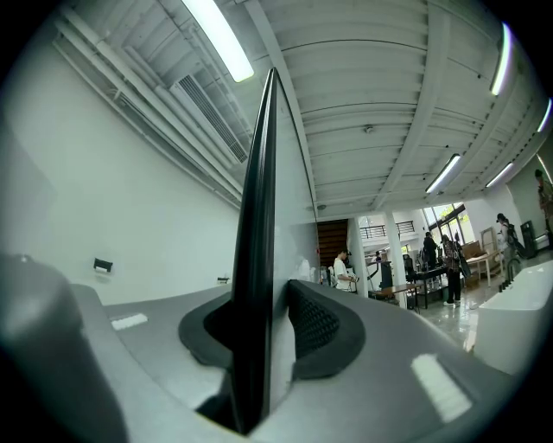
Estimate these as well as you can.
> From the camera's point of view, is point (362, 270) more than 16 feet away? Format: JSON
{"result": false}
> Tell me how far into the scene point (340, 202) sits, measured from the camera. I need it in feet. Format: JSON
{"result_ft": 9.7}
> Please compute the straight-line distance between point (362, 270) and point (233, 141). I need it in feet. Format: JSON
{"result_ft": 11.8}
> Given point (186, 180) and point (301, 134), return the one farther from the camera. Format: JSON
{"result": "point (186, 180)"}
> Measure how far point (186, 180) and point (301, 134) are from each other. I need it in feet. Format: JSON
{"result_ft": 5.3}
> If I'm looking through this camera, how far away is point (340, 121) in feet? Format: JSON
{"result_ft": 3.9}
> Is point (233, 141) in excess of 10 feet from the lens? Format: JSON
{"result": false}
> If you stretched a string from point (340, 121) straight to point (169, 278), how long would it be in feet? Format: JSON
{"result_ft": 8.6}
